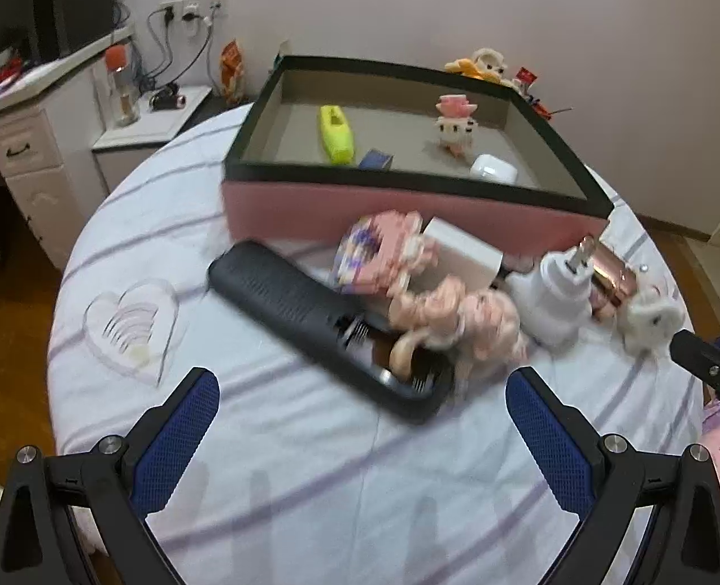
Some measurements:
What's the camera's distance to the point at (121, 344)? 159mm
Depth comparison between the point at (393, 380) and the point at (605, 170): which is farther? the point at (605, 170)
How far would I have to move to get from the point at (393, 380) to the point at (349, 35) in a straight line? 1146mm
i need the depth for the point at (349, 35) 905mm
